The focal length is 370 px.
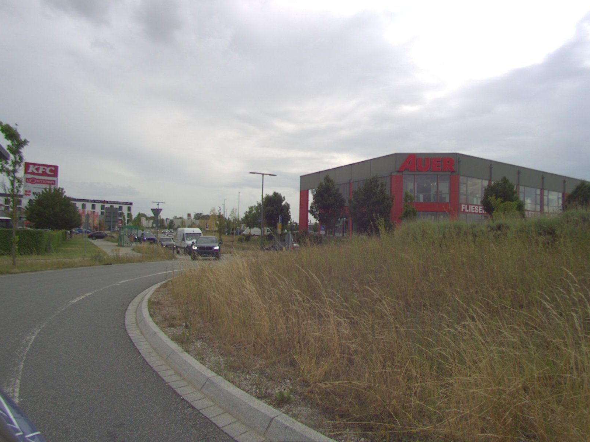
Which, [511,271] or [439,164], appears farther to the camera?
[439,164]

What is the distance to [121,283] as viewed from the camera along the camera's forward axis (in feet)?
37.4

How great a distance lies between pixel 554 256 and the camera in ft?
19.6

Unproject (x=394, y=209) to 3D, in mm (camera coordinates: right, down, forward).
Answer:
(12562, -1422, 46280)

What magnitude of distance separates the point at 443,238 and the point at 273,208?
49.2 meters

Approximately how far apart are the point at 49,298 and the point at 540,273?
9794mm

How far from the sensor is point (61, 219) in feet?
139

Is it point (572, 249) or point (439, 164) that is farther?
point (439, 164)

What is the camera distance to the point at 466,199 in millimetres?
46161

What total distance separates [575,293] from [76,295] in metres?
9.79

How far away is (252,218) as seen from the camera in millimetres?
61647

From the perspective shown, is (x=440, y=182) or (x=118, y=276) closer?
(x=118, y=276)

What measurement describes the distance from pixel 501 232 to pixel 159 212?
23.0m

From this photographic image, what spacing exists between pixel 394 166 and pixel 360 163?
22.1 ft

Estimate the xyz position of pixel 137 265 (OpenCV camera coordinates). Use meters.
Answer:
(-8.24, 2.29, 19.28)

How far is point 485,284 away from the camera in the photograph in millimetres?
5738

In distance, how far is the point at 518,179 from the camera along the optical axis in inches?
2054

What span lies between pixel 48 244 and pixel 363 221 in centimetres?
2873

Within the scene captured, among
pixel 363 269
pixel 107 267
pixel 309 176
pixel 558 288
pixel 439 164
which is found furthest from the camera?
pixel 309 176

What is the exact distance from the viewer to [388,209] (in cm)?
3913

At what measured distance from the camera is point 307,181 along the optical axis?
211 feet

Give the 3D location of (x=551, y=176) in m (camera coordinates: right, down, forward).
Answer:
(39.56, -6.69, 56.81)

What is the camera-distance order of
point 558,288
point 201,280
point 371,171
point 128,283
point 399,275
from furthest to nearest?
1. point 371,171
2. point 128,283
3. point 201,280
4. point 399,275
5. point 558,288
